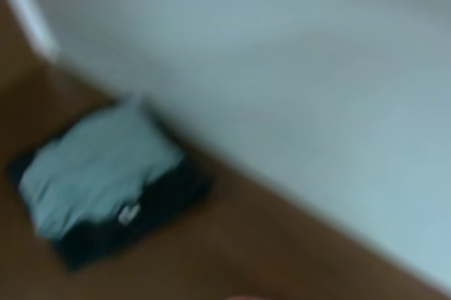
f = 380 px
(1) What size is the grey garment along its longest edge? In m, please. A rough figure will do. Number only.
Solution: 0.23
